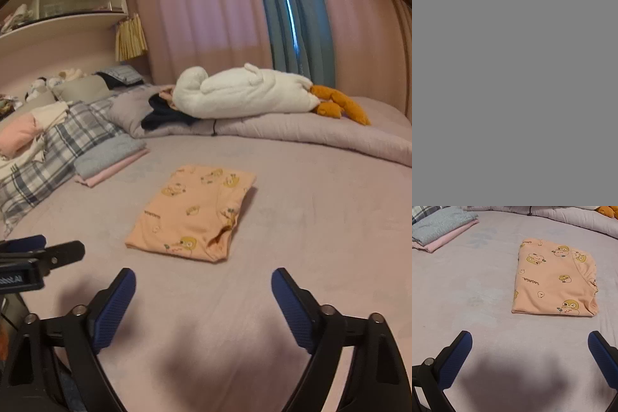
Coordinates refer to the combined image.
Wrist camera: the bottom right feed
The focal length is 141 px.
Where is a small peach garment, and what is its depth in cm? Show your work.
Location: (555, 278)
Endpoints: (515, 275), (595, 280)
Size in the image = sqrt((595 - 515)^2 + (280 - 275)^2) = 80 px
True size ≈ 16.3 cm
Distance from the camera = focal length * true size / size in the image = 141 * 16.3 / 80 = 28.7 cm
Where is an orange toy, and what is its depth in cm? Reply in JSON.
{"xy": [612, 208], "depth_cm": 61.6}
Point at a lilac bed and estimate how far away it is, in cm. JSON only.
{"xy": [441, 292], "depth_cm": 25.2}
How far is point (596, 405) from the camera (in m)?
0.149
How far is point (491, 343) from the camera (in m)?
0.204
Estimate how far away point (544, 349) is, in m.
0.209
